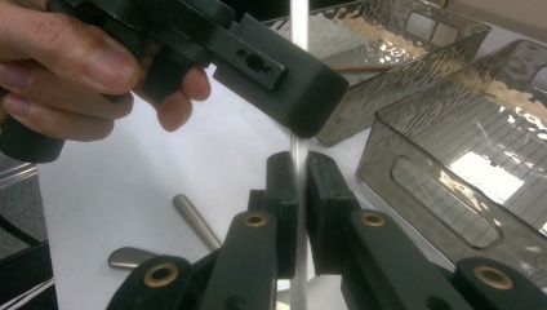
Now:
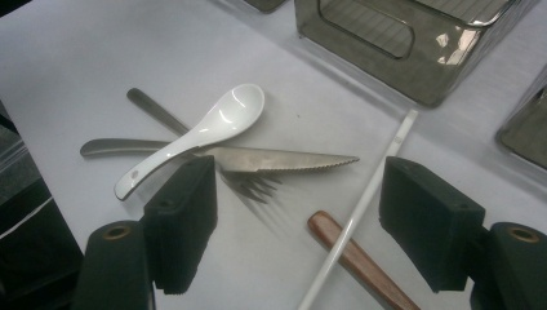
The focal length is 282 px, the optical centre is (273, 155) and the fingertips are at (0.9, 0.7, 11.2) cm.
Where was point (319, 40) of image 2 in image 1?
[380, 193]
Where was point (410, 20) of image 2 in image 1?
[501, 224]
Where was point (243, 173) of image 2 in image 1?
out of view
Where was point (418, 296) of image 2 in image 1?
out of view
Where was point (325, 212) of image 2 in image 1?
out of view
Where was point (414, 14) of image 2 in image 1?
[507, 222]
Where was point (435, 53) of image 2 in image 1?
[521, 259]
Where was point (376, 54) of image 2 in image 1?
[446, 231]
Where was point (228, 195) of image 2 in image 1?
out of view
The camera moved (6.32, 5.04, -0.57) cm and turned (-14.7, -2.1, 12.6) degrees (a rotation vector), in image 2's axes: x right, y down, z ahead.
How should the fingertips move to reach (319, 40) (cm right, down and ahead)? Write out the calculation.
Match in image 1: (380, 193)
Lens distortion: small
With the camera's turn undone = (380, 193) rotated by (14.7, 2.1, -12.6) degrees = (391, 95)
Parallax in x = 391 - 319 = 72 px
Pixels from centre = 391 - 273 = 118 px
Depth = (focal length × move right - pixels from centre × move ahead) / parallax = (282 × 6.32 - 118 × (-0.57)) / 72 = (1782.24 - (-67.26)) / 72 = 1849.5 / 72 = 25.7 cm
Right of the camera = (x - centre x) × depth / focal length = (319 - 273) × 25.7 / 282 = 4.2 cm
Down from the camera = (y - centre y) × depth / focal length = (40 - 155) × 25.7 / 282 = -10.5 cm
From the fingertips = (right, down, depth) - fingertips = (4.2, -10.5, 25.7) - (0.9, 0.7, 11.2) = (3.3, -11.2, 14.5) cm
Between the fingers? no
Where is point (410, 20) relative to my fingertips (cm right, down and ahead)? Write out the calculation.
Match in image 1: (501, 224)
Lens distortion: small
With the camera's turn undone = (501, 224) rotated by (14.7, 2.1, -12.6) degrees = (519, 99)
Parallax in x = 519 - 410 = 109 px
Pixels from centre = 519 - 273 = 246 px
Depth = (focal length × move right - pixels from centre × move ahead) / parallax = (282 × 6.32 - 246 × (-0.57)) / 109 = (1782.24 - (-140.22)) / 109 = 1922.46 / 109 = 17.6 cm
Right of the camera ≈ 8.7 cm
Down from the camera ≈ -8.6 cm
From the fingertips = (right, down, depth) - fingertips = (8.7, -8.6, 17.6) - (0.9, 0.7, 11.2) = (7.8, -9.3, 6.4) cm
Between the fingers? no
